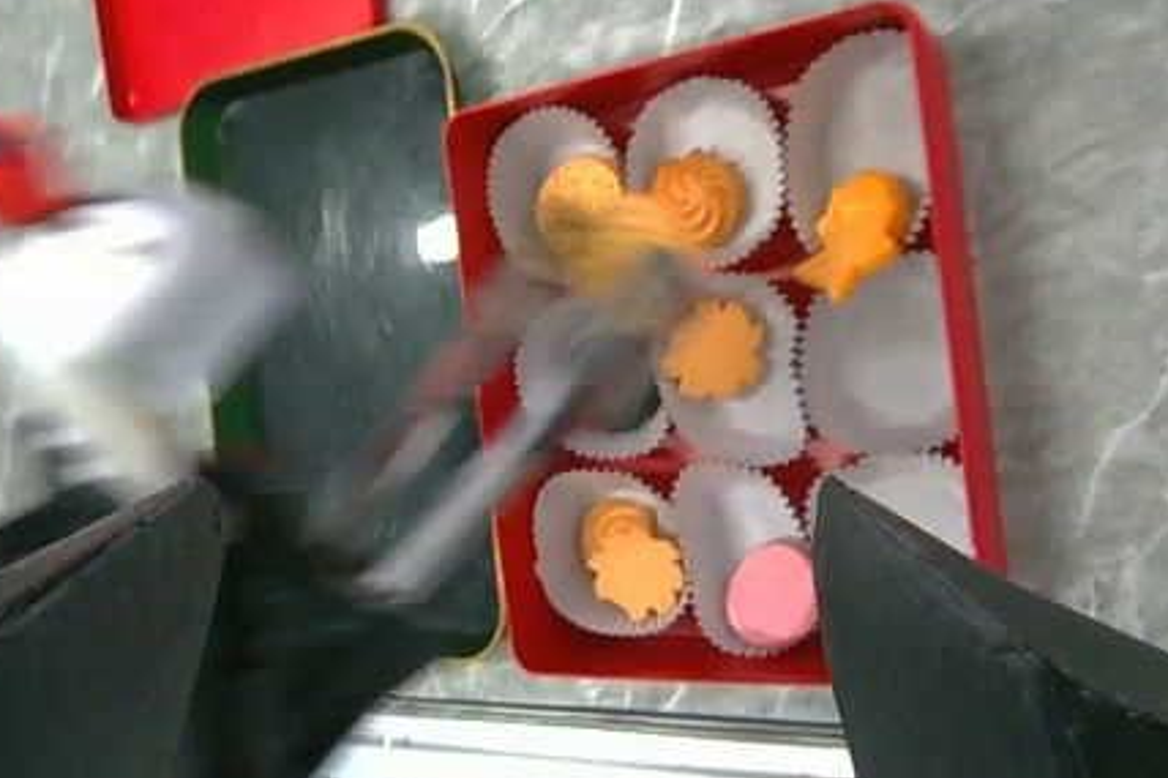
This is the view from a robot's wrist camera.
Camera-wise, the cookies or the red tray, which is closer? Tell me briefly. The red tray.
gripper aperture needed for the cookies? Tell me briefly. That'd be about 4.0 cm.
